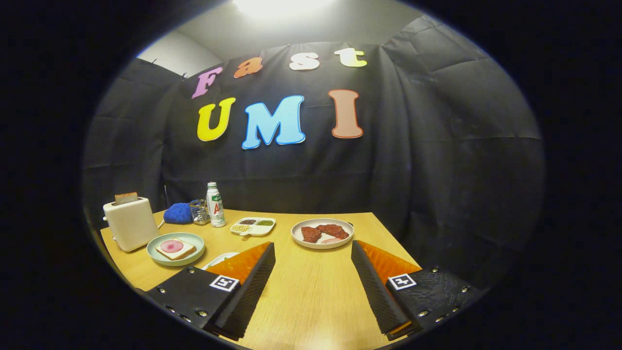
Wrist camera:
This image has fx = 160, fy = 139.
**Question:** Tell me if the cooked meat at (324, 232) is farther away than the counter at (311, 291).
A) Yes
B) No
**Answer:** A

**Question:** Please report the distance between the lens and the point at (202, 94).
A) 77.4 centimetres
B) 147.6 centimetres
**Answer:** A

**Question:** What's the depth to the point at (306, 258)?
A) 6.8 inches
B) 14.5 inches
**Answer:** B

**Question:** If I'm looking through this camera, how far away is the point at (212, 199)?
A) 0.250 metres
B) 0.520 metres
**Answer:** B

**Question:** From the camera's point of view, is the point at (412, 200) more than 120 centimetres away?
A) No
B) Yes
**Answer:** A

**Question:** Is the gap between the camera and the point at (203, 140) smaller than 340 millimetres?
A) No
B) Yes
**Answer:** A

